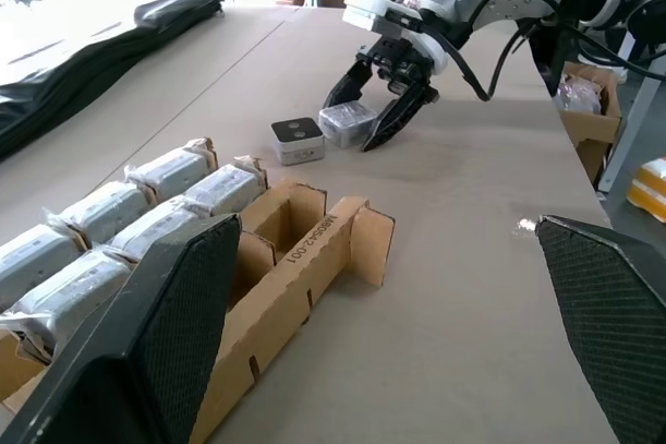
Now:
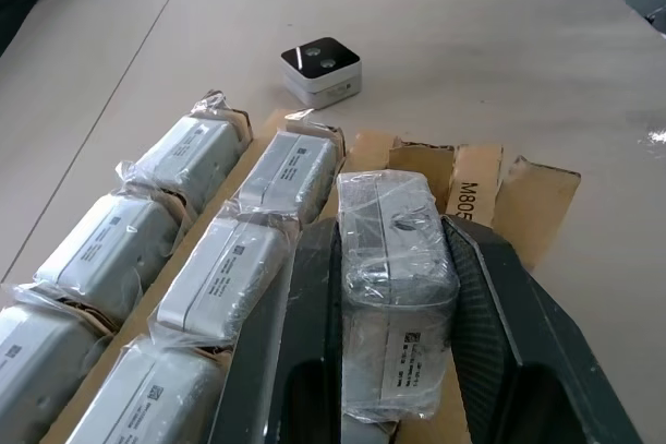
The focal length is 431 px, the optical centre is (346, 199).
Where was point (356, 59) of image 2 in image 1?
[320, 134]
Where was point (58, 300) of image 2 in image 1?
[67, 225]
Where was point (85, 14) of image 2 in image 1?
[161, 78]
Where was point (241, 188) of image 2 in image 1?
[188, 191]
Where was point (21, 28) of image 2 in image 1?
[117, 82]
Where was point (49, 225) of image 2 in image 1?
hidden
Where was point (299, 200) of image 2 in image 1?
[217, 202]
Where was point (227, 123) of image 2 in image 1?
[201, 156]
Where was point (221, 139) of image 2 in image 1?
[193, 164]
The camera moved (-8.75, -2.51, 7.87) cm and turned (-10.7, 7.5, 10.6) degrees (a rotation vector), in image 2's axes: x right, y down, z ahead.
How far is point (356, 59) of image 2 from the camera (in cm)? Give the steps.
Same point in image 1: (320, 134)
Lens distortion: small
Corrected for the turn = (320, 134) rotated by (10.7, -7.5, -10.6) degrees = (240, 58)
Disparity in x = 240 - 356 = -116 px
Pixels from centre = 240 - 346 = -106 px
Depth = (focal length × move right - pixels from centre × move ahead) / disparity = (431 × (-8.75) - (-106) × 7.87) / (-116) = (-3771.25 - (-834.22)) / (-116) = -2937.03 / (-116) = 25.3 cm
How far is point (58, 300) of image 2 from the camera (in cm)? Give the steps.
Same point in image 1: (67, 225)
Lens distortion: small
Corrected for the turn = (67, 225) rotated by (10.7, -7.5, -10.6) degrees = (-16, 205)
Disparity in y = 205 - 300 = -95 px
Pixels from centre = 205 - 199 = 6 px
Depth = (focal length × move down - pixels from centre × move ahead) / disparity = (431 × (-2.51) - 6 × 7.87) / (-95) = (-1081.81 - 47.22) / (-95) = -1129.03 / (-95) = 11.9 cm
